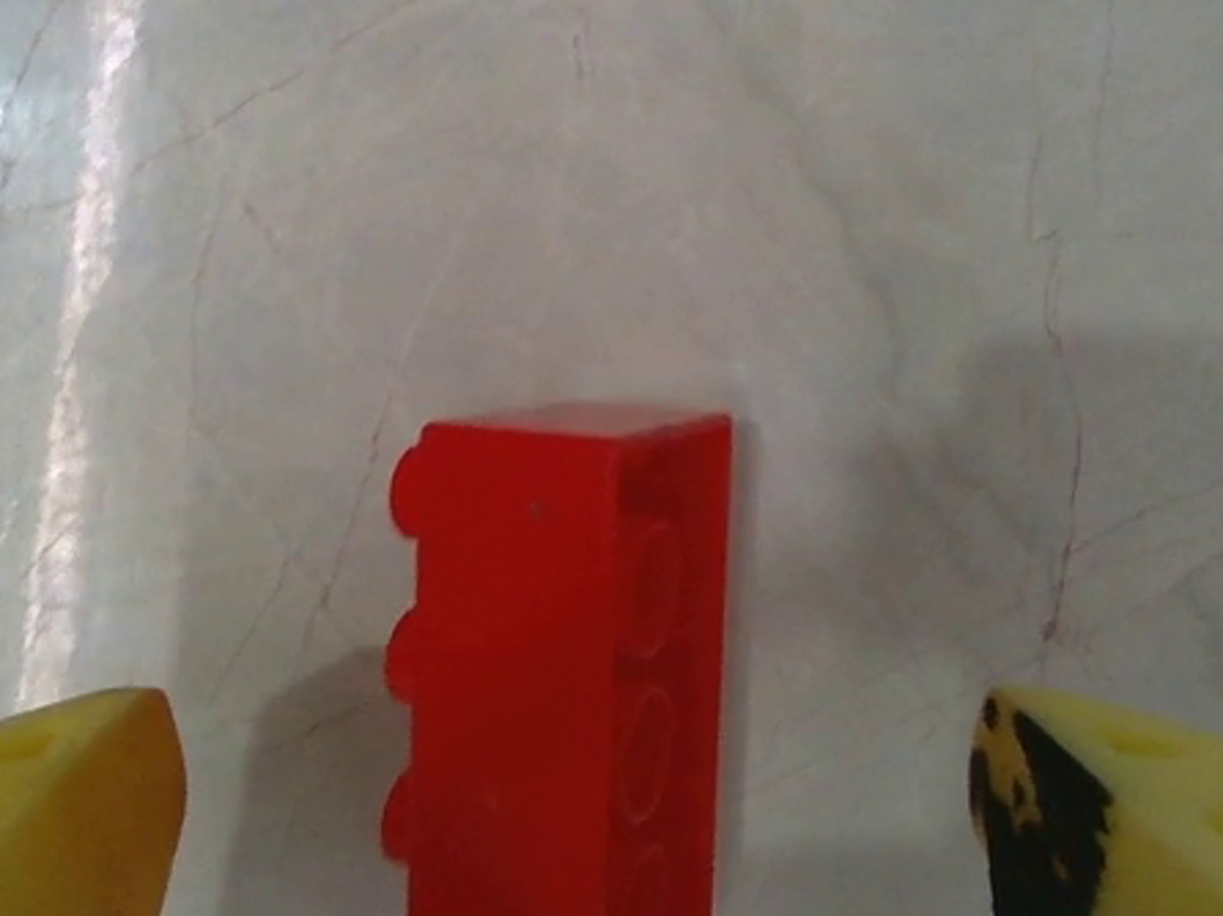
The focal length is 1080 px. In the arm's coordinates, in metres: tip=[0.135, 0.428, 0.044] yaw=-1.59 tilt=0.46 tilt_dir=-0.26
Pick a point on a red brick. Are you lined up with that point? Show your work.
Red brick: pixel (558, 708)
Where the gripper would land: (577, 747)
Offset right in the image ≈ -0.002 m
Offset up in the image ≈ 0.004 m
Image right, in the arm's axes = (cos(yaw), sin(yaw)) = (cos(-1.59), sin(-1.59)) = (-0.019, -1.000)
Image up, in the arm's axes = (-sin(yaw), cos(yaw)) = (1.000, -0.019)
Move = offset right · image right + offset up · image up = -0.002 · (-0.019, -1.000) + 0.004 · (1.000, -0.019) = (0.004, 0.002) m
Goal = tip + move = (0.135, 0.428) + (0.004, 0.002) = (0.139, 0.430) m
Length of the move = √(0.004² + 0.002²) = 0.004 m
Lined up (within 0.02 m)? 0.004 < 0.02, so yes
